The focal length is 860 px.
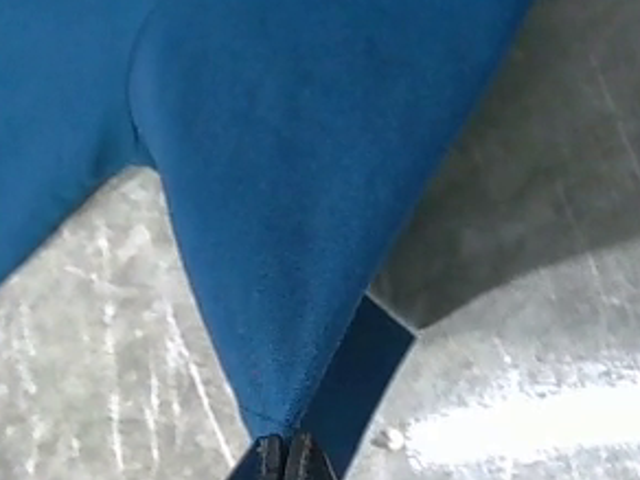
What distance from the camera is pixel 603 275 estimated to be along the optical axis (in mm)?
248

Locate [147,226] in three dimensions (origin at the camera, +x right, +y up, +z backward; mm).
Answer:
(-73, 5, -372)

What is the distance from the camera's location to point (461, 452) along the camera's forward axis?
0.946ft

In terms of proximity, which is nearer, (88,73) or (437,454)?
(437,454)

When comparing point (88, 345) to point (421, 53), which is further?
point (88, 345)

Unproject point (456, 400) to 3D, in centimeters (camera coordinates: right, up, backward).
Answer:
(4.6, -5.4, -28.6)

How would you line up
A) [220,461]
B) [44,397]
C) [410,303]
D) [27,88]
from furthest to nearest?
[44,397]
[27,88]
[220,461]
[410,303]

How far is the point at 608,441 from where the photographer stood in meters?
0.255

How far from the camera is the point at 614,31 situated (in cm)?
23.8

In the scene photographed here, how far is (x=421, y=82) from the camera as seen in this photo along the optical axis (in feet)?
0.762

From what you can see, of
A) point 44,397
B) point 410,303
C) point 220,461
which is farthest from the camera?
point 44,397

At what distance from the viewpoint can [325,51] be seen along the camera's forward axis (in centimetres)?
24.2

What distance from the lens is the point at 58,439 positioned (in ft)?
1.474

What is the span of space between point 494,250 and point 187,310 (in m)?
0.149

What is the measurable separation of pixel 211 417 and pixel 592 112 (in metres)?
0.207

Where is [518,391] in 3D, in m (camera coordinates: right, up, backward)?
(0.063, -0.048, -0.271)

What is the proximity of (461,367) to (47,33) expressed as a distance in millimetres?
237

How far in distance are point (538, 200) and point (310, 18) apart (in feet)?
0.276

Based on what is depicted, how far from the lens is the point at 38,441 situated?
461 mm

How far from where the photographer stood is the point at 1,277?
453mm

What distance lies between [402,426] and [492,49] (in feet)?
0.443

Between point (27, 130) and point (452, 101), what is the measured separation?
0.251 m

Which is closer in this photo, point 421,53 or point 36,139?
point 421,53
